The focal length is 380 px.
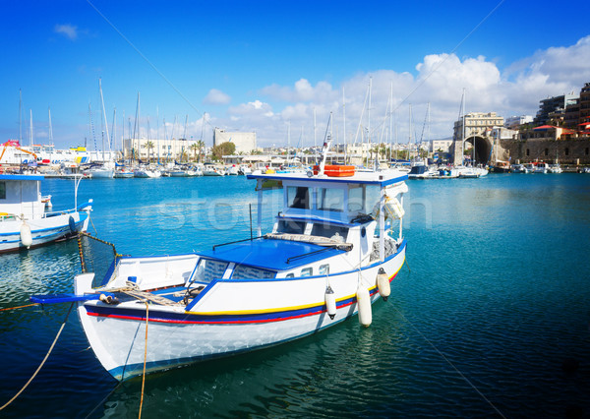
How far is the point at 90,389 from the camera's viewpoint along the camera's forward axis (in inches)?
345

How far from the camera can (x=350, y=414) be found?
8.22 metres

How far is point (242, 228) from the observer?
29750mm

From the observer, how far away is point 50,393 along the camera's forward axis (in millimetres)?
8641

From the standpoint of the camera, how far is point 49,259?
2098cm

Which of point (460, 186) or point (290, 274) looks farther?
point (460, 186)

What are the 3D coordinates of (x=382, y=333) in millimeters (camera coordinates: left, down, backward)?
(-2728, 3899, -11945)

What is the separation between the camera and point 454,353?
10.6m

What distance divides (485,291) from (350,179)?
26.5 feet

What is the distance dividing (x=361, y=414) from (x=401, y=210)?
7.29 meters

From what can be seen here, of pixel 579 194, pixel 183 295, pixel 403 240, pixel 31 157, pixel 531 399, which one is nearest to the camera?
pixel 531 399

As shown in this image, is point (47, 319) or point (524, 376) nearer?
point (524, 376)

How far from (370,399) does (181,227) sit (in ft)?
80.3

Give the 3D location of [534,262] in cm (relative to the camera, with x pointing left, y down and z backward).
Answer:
(-1259, 277, -2005)

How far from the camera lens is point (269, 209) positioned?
39.3 metres

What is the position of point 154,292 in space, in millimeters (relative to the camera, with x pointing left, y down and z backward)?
(3955, 2345, -10758)

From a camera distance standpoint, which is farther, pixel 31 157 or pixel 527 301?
pixel 31 157

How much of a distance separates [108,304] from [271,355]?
4.45 metres

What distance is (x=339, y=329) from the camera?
468 inches

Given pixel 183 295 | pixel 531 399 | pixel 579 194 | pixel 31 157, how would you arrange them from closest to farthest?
pixel 531 399 < pixel 183 295 < pixel 31 157 < pixel 579 194

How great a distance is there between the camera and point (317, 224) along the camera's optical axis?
43.3ft

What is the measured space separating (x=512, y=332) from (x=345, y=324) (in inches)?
201

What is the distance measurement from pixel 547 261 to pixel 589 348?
10.8m
